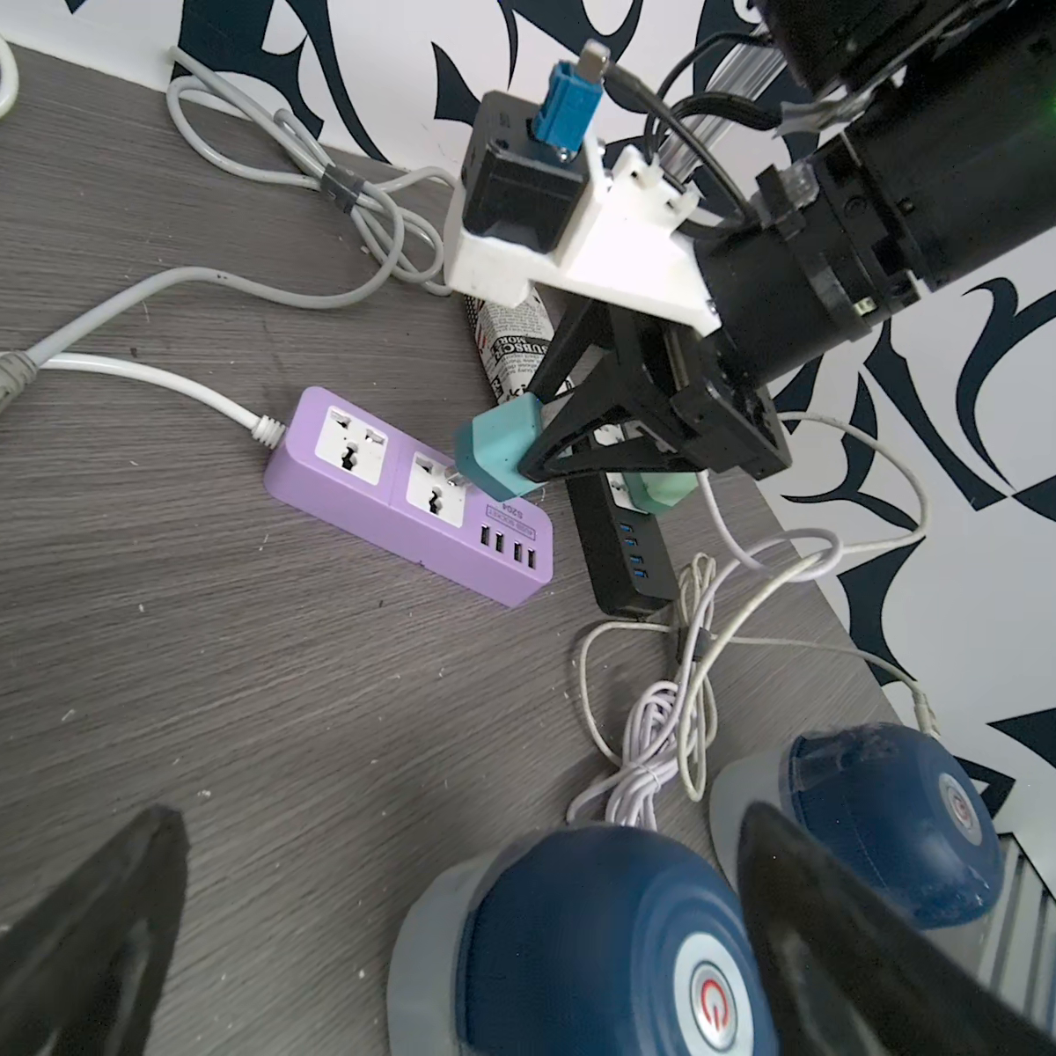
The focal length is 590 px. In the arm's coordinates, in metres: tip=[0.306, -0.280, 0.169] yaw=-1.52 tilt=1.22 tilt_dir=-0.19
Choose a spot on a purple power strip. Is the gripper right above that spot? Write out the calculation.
Purple power strip: at (353, 471)
Where the gripper would land: (199, 934)
Gap right in the image ≈ 0.018 m
Gap up in the image ≈ 0.172 m
Image right, in the arm's axes = (cos(yaw), sin(yaw)) = (cos(-1.52), sin(-1.52)) = (0.051, -0.999)
Image up, in the arm's axes = (-sin(yaw), cos(yaw)) = (0.999, 0.051)
Move = gap right × image right + gap up × image up = 0.018 × (0.051, -0.999) + 0.172 × (0.999, 0.051) = (0.173, -0.009) m
New position = tip + move = (0.306, -0.280) + (0.173, -0.009) = (0.479, -0.289) m
Distance to move = √(0.173² + (-0.009)²) = 0.173 m
Lined up (within 0.02 m)? 0.173 ≥ 0.02, so no
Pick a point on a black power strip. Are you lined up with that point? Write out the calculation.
Black power strip: at (634, 584)
Where the gripper would land: (199, 934)
Gap right in the image ≈ 0.211 m
Gap up in the image ≈ 0.178 m
Image right, in the arm's axes = (cos(yaw), sin(yaw)) = (cos(-1.52), sin(-1.52)) = (0.051, -0.999)
Image up, in the arm's axes = (-sin(yaw), cos(yaw)) = (0.999, 0.051)
Move = gap right × image right + gap up × image up = 0.211 × (0.051, -0.999) + 0.178 × (0.999, 0.051) = (0.189, -0.202) m
New position = tip + move = (0.306, -0.280) + (0.189, -0.202) = (0.495, -0.482) m
Distance to move = √(0.189² + (-0.202)²) = 0.277 m
Lined up (within 0.02 m)? 0.277 ≥ 0.02, so no
